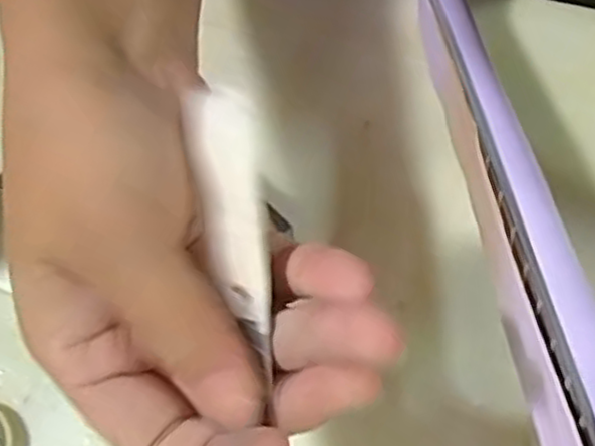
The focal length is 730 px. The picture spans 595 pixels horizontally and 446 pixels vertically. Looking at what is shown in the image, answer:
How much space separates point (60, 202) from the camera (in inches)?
6.89

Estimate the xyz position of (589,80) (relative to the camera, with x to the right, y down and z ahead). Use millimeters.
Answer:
(135, -66, 323)

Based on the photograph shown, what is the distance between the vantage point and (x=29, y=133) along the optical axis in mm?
177

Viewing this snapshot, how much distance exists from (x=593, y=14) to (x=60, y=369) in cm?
28.8

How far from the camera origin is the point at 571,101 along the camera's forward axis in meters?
0.320

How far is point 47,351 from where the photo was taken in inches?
7.22

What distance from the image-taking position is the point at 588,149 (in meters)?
0.308

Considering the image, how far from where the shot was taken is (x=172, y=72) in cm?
20.6

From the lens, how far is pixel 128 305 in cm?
17.5

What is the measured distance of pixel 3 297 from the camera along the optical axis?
11.75 inches

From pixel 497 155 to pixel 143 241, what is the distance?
4.64 inches

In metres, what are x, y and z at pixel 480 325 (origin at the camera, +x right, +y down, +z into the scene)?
(0.070, 0.039, 0.274)

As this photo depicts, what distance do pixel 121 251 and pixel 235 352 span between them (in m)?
0.035

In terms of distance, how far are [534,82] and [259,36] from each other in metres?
0.128

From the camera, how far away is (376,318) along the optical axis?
155 millimetres

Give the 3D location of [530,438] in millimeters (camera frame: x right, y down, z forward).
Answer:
(82, 76, 253)
